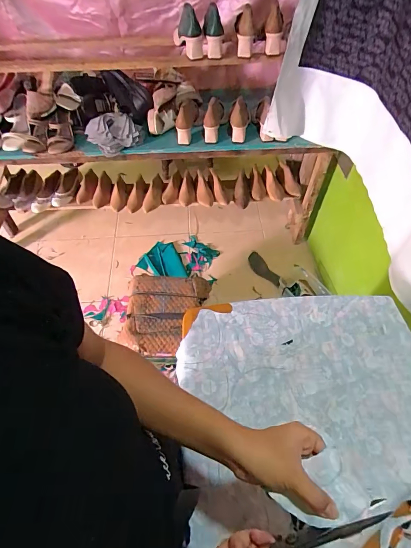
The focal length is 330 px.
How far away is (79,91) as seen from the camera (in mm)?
1343

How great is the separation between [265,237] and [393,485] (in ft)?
4.866

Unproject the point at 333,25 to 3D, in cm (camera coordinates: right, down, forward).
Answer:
(41.2, -80.0, 106.4)

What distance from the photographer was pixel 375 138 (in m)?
1.177

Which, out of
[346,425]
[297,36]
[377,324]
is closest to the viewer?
[346,425]

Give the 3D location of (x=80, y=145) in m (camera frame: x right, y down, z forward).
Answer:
(-0.474, -0.487, 1.247)

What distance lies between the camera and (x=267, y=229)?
188.7cm

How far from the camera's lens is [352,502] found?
1.012 ft

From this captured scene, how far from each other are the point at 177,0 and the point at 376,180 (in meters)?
1.025

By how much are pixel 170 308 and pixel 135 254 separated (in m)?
0.636

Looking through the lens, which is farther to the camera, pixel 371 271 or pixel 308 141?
pixel 371 271

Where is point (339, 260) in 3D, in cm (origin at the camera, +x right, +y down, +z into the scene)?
(71.8, -7.4, 177.1)

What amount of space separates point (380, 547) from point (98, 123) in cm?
139.1

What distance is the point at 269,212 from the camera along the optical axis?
1.872 metres

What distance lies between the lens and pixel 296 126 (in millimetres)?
1201

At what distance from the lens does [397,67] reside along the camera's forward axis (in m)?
0.971

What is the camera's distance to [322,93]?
1.178m

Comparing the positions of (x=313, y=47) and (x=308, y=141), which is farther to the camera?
(x=308, y=141)

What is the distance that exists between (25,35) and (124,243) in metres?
0.968

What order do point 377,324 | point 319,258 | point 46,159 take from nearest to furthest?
1. point 377,324
2. point 46,159
3. point 319,258

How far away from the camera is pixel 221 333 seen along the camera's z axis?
0.669 m

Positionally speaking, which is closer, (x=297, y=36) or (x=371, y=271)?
(x=297, y=36)

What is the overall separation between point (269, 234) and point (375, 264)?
0.565 metres
